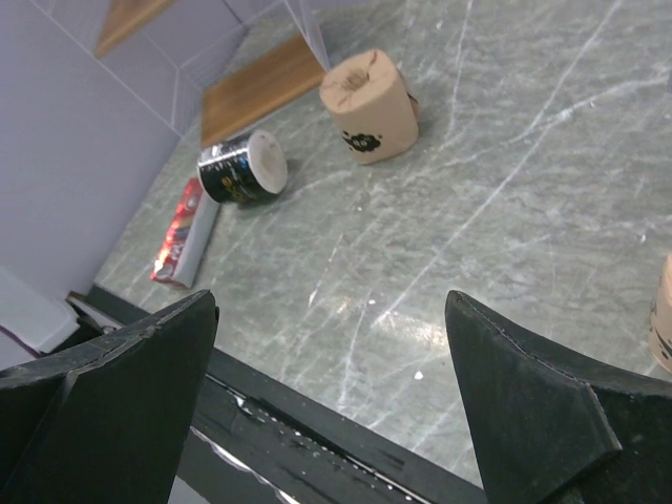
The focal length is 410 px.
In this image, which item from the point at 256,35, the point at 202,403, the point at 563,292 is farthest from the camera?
the point at 256,35

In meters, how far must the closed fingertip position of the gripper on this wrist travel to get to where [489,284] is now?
0.346

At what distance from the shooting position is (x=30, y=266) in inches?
29.33

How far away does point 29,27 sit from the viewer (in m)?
0.672

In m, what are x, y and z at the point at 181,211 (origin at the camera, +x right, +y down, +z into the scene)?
(-0.277, -0.065, 0.699)

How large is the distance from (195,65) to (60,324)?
0.637 metres

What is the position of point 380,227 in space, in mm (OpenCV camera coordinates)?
(49, -30, 552)

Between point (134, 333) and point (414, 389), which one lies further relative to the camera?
point (414, 389)

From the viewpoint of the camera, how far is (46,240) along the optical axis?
757 millimetres

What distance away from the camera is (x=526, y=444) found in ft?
0.270

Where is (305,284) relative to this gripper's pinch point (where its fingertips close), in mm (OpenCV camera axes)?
(-48, 28, 417)

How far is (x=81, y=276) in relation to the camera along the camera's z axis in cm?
81.7

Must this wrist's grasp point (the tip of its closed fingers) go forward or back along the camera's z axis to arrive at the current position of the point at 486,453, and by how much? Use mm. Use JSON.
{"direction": "back", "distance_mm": 43}

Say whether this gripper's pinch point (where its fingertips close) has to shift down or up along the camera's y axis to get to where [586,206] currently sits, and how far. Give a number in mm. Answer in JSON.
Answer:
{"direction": "up", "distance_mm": 66}

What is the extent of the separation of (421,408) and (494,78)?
1.493ft

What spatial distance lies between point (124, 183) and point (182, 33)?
0.346m

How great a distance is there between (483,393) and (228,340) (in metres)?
0.523

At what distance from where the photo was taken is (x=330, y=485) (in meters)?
0.432

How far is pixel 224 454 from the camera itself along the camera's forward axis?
0.503 m

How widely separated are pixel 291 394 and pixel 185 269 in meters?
0.278

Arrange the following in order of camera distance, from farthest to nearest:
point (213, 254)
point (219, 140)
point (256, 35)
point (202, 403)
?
point (256, 35) > point (219, 140) > point (213, 254) > point (202, 403)

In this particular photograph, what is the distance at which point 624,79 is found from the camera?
1.607ft

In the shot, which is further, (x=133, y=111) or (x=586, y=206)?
(x=133, y=111)

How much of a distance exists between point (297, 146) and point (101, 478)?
0.661 metres

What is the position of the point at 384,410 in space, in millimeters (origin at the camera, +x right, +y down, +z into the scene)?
(44, 172, 442)

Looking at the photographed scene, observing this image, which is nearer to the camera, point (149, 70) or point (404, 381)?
point (404, 381)

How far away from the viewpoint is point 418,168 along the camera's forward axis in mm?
568
